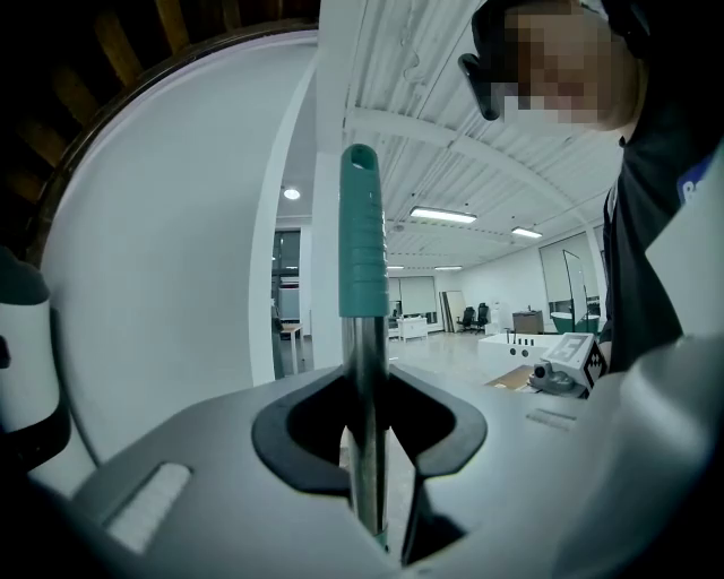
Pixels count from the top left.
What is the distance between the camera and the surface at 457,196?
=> roughly 228.6 centimeters
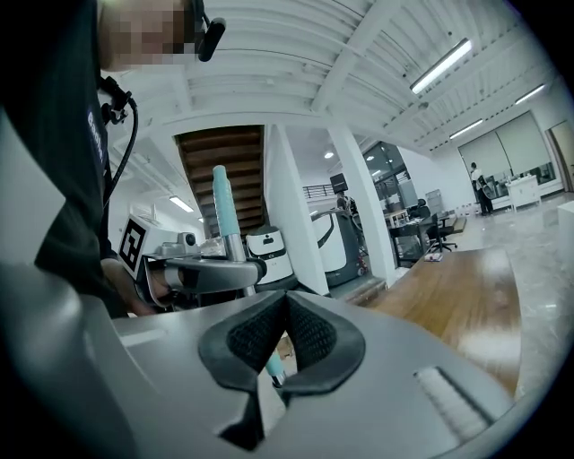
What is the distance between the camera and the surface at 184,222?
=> roughly 344.4 centimeters
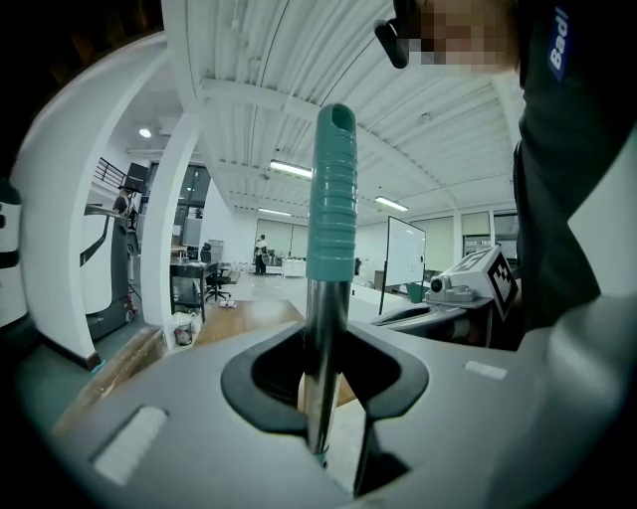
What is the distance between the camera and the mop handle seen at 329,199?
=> roughly 7.4 centimeters
